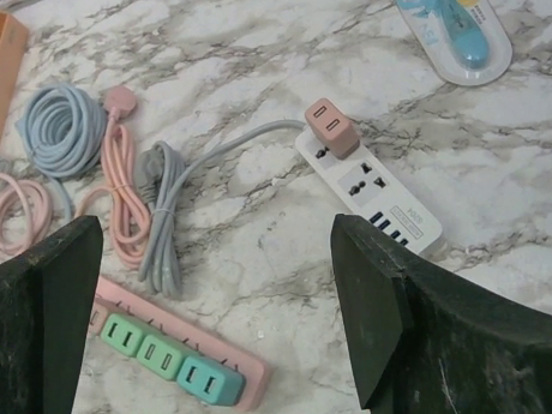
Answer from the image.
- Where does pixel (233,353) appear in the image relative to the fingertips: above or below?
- below
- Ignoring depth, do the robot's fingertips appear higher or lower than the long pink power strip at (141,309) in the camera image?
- higher
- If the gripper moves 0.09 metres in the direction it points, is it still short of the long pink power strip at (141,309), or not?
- yes
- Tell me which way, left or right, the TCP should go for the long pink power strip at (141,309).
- left
